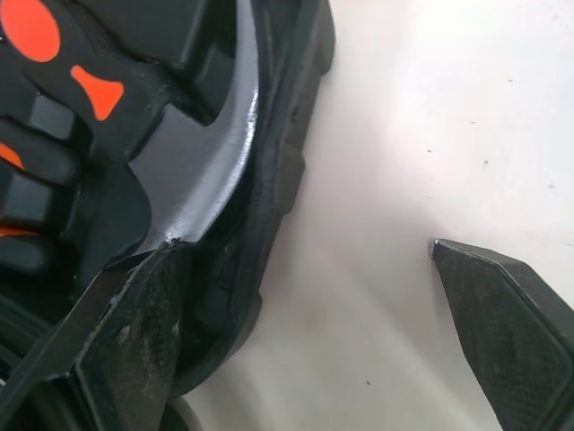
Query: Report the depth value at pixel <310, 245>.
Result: Approximately 11.4 centimeters.
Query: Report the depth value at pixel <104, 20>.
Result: Approximately 11.7 centimeters.
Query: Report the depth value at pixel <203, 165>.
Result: Approximately 9.9 centimeters.
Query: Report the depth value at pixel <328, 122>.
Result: Approximately 11.4 centimeters.
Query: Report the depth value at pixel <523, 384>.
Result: Approximately 6.4 centimeters.
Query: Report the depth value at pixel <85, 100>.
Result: Approximately 11.3 centimeters.
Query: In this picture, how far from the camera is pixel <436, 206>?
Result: 10.0 centimeters or so.
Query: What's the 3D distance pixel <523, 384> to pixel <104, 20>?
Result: roughly 15.3 centimeters
